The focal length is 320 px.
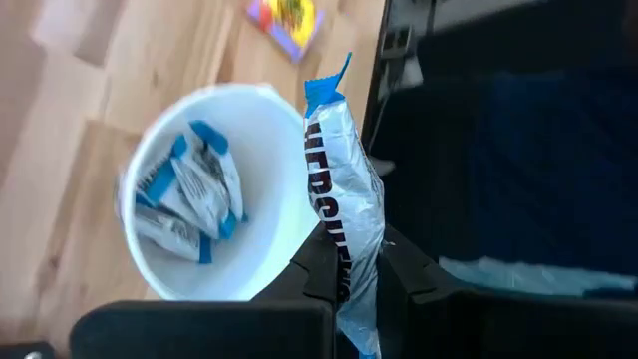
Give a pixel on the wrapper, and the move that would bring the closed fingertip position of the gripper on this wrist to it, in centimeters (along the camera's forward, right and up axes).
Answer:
[348, 264], offset (-2.3, -0.3, -0.3)

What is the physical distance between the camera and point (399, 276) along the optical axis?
69 mm

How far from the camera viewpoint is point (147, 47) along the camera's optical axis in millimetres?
268

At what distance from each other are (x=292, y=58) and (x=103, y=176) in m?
0.23

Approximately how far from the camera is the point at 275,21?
347mm

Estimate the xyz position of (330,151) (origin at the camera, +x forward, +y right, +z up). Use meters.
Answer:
(0.085, 0.002, 0.008)

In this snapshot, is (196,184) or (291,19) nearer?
(196,184)

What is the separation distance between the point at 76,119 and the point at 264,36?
19.9 cm

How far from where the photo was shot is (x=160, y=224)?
0.850 feet

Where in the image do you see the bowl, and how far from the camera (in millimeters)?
(170,269), 245 millimeters

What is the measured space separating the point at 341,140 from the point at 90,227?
0.25 metres

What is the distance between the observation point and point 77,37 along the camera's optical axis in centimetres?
23.5

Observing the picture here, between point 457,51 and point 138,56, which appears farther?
point 457,51

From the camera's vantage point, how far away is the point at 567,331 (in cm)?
3.5

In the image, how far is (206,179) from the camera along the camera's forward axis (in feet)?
0.86

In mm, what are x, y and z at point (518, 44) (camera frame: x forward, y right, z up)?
(1591, 984, 686)

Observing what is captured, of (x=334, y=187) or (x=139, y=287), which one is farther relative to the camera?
(x=139, y=287)

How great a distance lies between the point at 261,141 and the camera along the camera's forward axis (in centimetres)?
27.2
